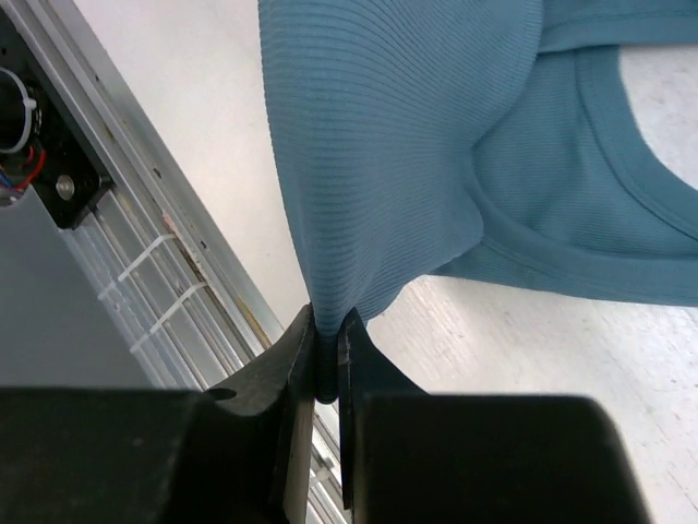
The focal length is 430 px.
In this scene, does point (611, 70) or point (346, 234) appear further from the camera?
point (611, 70)

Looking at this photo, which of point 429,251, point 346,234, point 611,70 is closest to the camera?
point 346,234

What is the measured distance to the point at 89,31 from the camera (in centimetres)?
33.3

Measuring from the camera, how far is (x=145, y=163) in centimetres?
33.4

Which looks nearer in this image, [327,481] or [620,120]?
[620,120]

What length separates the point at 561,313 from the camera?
0.235 metres

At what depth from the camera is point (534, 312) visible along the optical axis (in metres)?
0.239

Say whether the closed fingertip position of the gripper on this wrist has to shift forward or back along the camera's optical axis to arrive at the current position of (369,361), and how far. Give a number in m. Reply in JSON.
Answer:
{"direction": "back", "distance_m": 0.056}

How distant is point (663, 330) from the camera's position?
0.714ft

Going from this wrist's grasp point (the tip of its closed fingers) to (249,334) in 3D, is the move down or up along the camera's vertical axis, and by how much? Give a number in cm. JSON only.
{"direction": "down", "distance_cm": 3.3}

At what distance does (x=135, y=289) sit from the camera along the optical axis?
35.1 cm

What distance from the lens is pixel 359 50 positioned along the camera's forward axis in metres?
0.115

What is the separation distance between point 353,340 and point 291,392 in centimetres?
2.6

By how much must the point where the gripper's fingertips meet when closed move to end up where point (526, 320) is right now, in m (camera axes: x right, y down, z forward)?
(0.107, 0.013, 0.092)

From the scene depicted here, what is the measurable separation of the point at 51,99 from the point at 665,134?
0.432 meters

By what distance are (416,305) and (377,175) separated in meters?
0.143

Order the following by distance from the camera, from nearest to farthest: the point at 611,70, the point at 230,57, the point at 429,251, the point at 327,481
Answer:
the point at 429,251 → the point at 611,70 → the point at 230,57 → the point at 327,481

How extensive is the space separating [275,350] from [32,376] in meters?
0.451

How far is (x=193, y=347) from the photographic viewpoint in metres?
0.336

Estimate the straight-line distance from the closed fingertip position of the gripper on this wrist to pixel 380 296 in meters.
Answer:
0.024

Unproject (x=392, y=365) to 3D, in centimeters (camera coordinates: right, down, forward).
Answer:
(0.9, 2.1, 9.2)

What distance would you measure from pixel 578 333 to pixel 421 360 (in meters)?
0.091

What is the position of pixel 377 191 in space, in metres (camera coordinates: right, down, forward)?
(0.009, -0.025, 0.137)

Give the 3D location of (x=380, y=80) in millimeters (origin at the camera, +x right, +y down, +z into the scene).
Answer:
(9, -55, 124)

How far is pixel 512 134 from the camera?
0.754ft

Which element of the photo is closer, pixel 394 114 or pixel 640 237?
pixel 394 114

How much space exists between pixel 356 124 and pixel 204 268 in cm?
24.2
